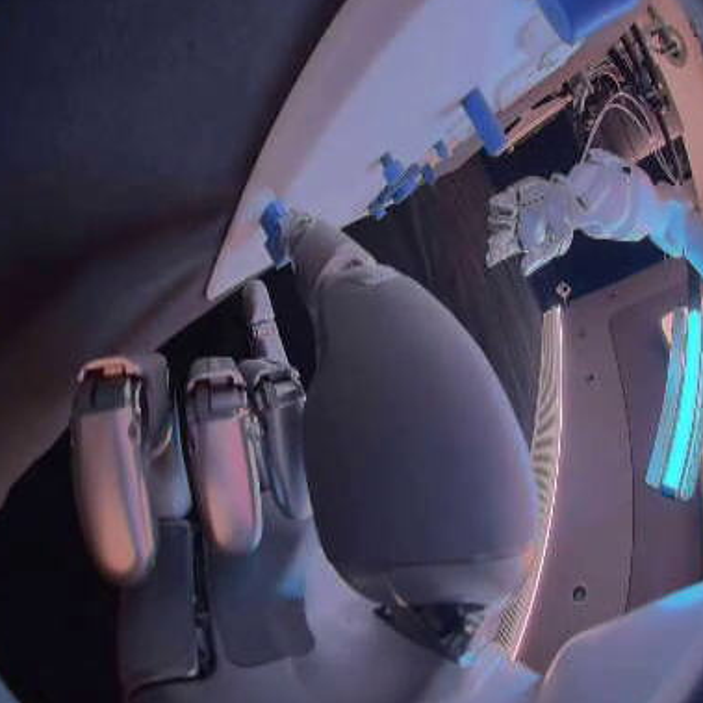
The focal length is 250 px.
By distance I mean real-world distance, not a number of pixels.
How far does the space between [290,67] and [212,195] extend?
51 mm

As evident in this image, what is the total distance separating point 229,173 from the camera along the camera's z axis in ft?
0.258

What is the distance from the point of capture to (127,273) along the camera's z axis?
0.074 metres

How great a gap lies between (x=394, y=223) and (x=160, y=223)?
43.92 inches

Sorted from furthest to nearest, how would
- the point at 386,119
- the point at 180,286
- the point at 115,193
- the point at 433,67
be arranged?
the point at 180,286 > the point at 386,119 > the point at 433,67 > the point at 115,193

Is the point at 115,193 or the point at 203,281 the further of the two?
the point at 203,281

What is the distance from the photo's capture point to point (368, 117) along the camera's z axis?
78mm

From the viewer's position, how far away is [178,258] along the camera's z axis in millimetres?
99

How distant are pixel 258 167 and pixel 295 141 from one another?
0.020 meters

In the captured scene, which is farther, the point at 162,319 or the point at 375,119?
the point at 162,319

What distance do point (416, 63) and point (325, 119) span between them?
0.035 metres

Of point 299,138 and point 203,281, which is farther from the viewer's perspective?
point 203,281

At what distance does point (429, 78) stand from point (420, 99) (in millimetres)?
14

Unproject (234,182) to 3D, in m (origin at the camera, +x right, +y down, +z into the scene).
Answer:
(-0.047, -0.056, 0.086)

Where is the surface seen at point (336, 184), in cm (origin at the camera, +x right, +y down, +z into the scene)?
(-0.7, -7.7, 13.1)

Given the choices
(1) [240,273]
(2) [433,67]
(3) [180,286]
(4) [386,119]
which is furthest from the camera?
(1) [240,273]

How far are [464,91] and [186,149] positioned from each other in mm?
143

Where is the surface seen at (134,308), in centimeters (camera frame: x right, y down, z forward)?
(-11.1, -1.6, 9.7)

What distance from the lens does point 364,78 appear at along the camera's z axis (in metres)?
0.054

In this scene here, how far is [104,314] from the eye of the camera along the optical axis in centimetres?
7.8

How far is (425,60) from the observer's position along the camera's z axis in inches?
2.32

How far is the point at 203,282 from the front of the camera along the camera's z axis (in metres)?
0.143

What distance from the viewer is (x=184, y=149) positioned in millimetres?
54
